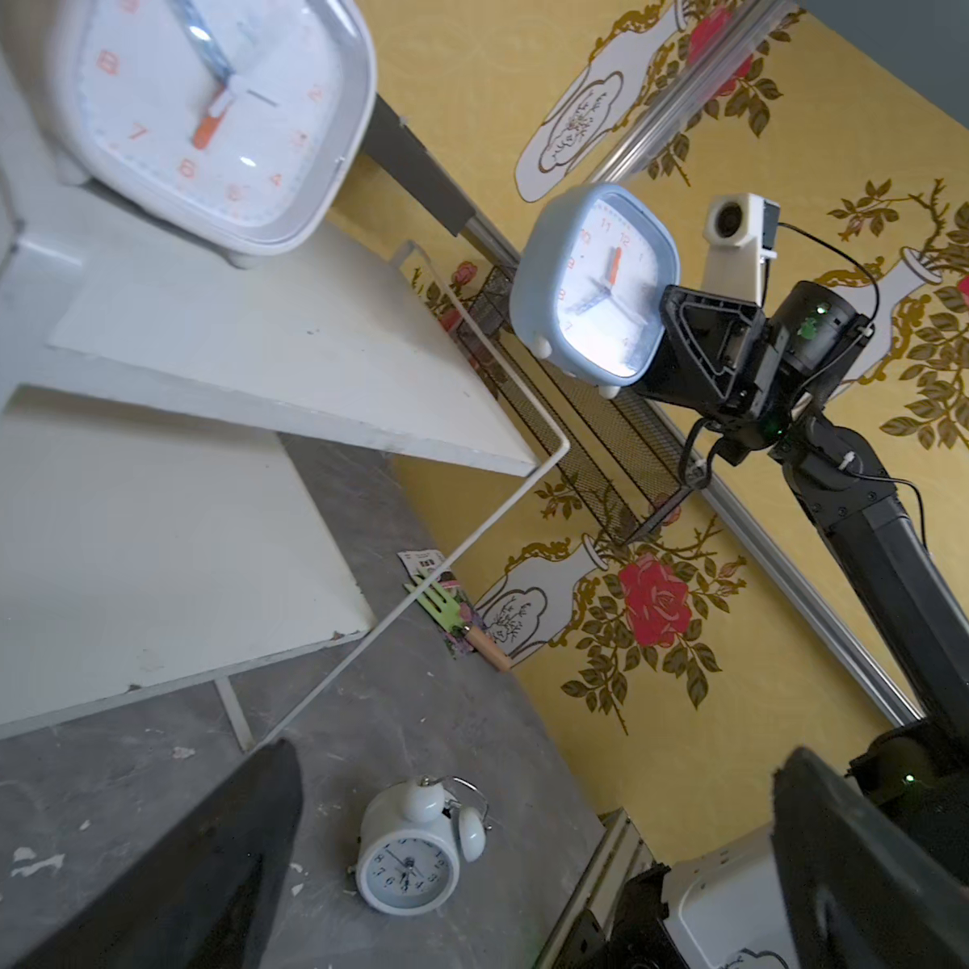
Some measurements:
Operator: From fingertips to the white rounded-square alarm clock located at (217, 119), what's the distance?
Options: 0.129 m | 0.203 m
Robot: 0.203 m
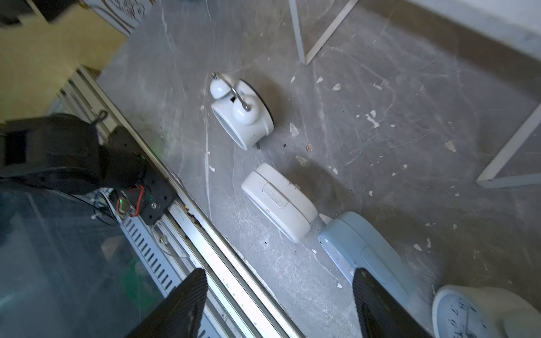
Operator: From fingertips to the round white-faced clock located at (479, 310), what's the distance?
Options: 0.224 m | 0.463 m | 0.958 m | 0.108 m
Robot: 0.224 m
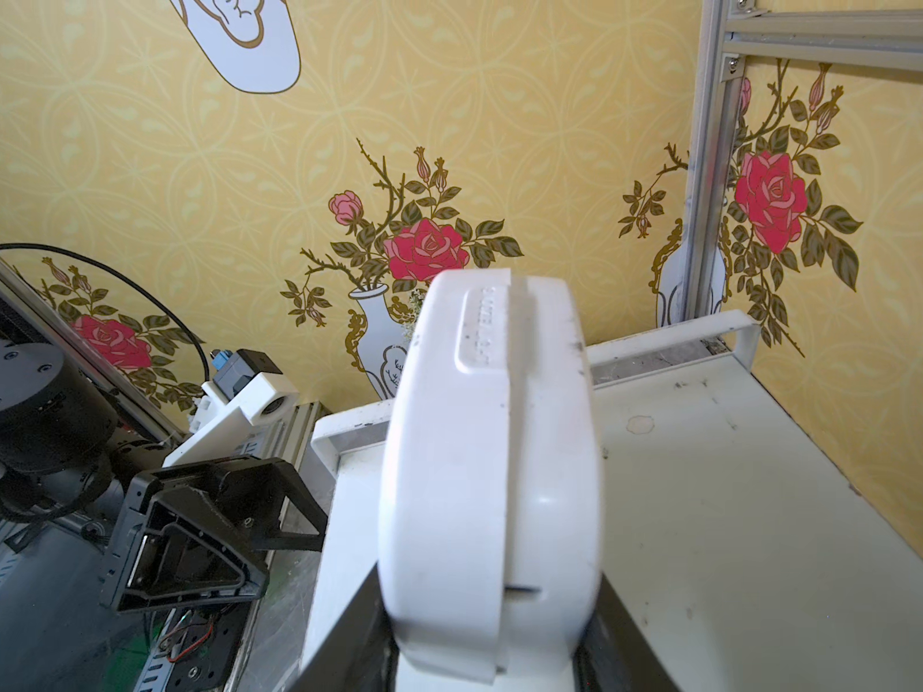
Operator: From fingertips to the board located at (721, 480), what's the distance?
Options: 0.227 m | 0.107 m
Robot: 0.107 m
